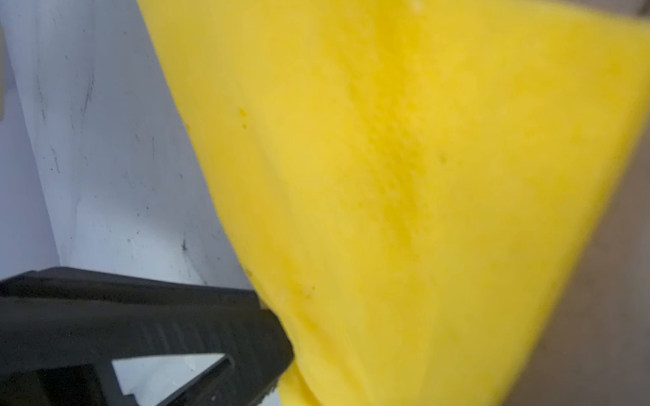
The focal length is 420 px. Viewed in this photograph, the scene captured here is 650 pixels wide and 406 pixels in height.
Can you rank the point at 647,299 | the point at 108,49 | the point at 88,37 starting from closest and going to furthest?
the point at 647,299
the point at 108,49
the point at 88,37

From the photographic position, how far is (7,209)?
63.5cm

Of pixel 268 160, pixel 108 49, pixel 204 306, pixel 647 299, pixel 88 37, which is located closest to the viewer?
pixel 647 299

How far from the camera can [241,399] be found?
11.3 cm

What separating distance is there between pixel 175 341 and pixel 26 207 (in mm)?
646

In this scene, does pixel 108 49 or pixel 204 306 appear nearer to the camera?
pixel 204 306

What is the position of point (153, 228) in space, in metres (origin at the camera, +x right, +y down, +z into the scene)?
(-0.087, 0.013, 0.238)

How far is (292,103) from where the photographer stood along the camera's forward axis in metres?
0.073

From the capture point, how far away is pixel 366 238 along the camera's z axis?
7.3 cm

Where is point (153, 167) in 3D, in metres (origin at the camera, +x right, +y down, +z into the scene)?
(-0.079, -0.016, 0.217)

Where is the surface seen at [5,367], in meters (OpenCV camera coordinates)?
(-0.065, 0.033, 0.099)

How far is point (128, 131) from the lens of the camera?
9.55 inches

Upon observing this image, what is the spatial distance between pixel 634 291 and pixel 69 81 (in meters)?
0.372

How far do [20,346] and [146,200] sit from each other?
0.473 feet

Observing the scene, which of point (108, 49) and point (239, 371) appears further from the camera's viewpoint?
point (108, 49)

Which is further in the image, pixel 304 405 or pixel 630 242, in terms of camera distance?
pixel 304 405

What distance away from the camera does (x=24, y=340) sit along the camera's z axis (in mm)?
100

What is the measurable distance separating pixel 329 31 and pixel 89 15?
0.248 meters

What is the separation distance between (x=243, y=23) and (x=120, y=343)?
0.074 metres

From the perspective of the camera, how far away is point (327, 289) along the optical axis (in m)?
0.093

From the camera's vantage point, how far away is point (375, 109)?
2.39 inches

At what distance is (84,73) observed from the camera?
29.8 centimetres

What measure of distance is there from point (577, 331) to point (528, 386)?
16 mm
